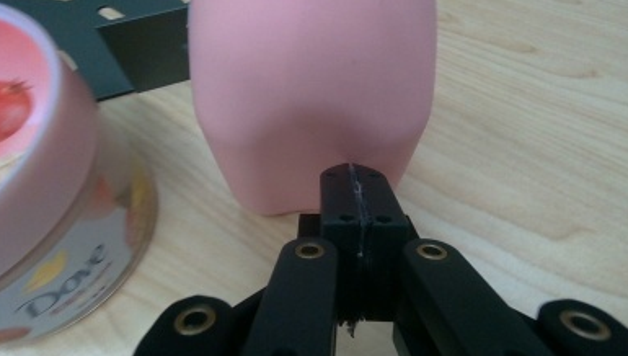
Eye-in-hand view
What's the camera depth reading for the black rack @ 123,33? Answer in a sentence. The black rack @ 123,33 is at a depth of 15.3 centimetres.
How far away does the Dove jar @ 43,186 sit from the point where this was shot? Answer in a sentence. The depth at the Dove jar @ 43,186 is 8.9 centimetres.
which one is more distant the spot at pixel 276,196 or the spot at pixel 142,62
Answer in a sentence. Between the spot at pixel 276,196 and the spot at pixel 142,62, the object deeper in the scene is the spot at pixel 142,62.
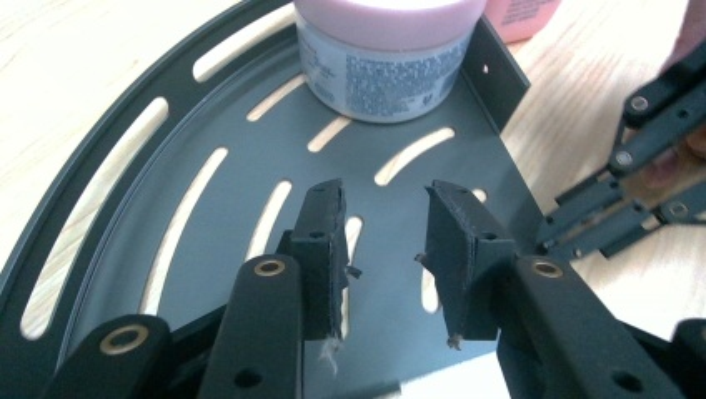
What's the camera depth reading for the spot at pixel 408,118? Answer in a sentence. The spot at pixel 408,118 is at a depth of 19.7 centimetres.
How far away does the black corner shelf @ 207,218 sit from the point where this was shot? Answer in a sentence. The depth at the black corner shelf @ 207,218 is 17.1 centimetres.
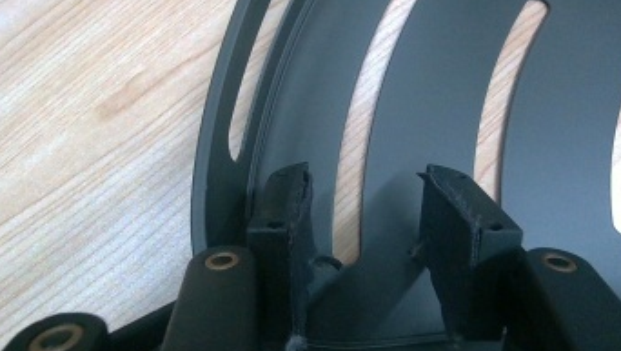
What's the camera depth reading for the dark slotted rack @ 507,68? Answer in a sentence. The dark slotted rack @ 507,68 is at a depth of 11.0 centimetres.
How far away does the spot at pixel 238,33 sit from the point where this was shot? Answer in a sentence. The depth at the spot at pixel 238,33 is 8.0 centimetres.
